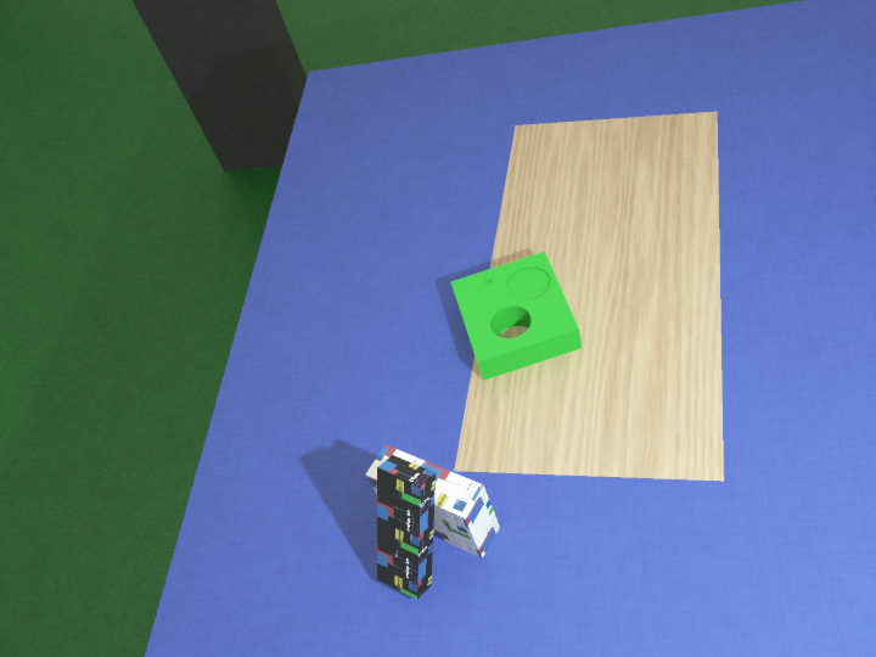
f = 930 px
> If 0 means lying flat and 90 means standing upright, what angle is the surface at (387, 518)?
Approximately 62°
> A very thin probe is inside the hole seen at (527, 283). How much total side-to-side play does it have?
Approximately 49mm
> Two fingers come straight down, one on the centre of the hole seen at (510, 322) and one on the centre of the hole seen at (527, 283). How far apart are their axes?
Approximately 54mm
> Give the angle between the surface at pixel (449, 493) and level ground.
Approximately 0°
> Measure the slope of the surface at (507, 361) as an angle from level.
Approximately 90°
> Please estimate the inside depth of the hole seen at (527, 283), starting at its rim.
Approximately 5mm
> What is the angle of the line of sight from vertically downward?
Approximately 41°
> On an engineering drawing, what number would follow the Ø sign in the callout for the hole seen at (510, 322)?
Approximately 43mm
